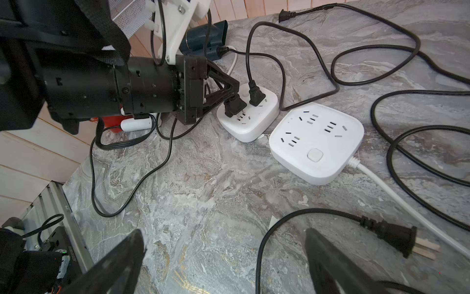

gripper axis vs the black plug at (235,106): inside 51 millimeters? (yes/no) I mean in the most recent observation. Yes.
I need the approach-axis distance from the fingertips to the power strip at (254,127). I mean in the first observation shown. 194 millimeters.
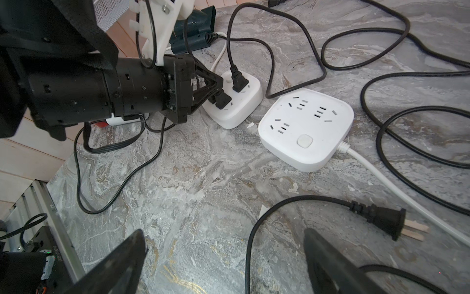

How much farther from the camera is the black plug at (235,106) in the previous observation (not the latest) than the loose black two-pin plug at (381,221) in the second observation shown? 124 millimeters.
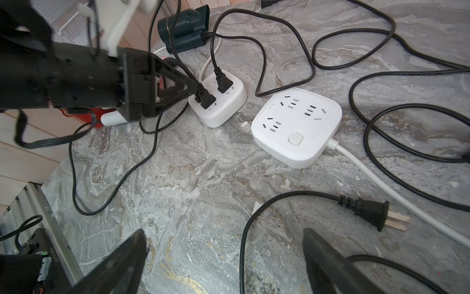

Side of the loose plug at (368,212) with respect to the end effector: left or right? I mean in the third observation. Right.
